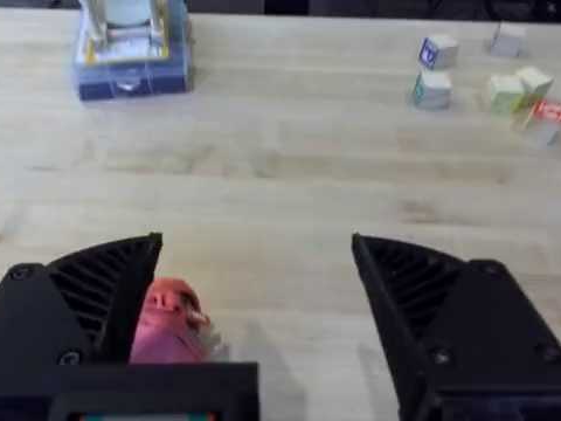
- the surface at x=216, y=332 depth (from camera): 12.8 inches
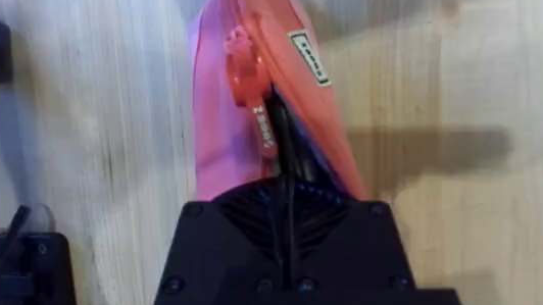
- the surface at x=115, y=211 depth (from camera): 11.8 inches
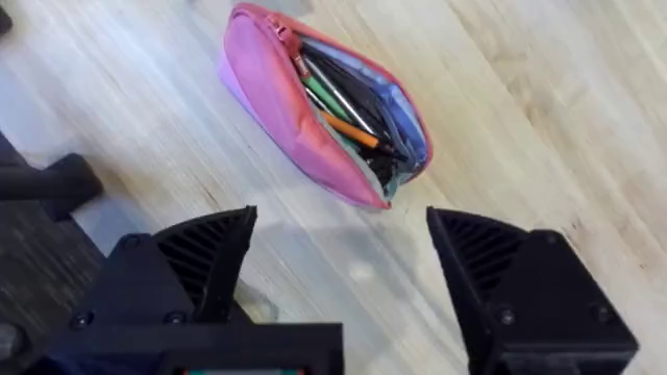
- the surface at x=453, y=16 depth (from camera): 17.0 inches
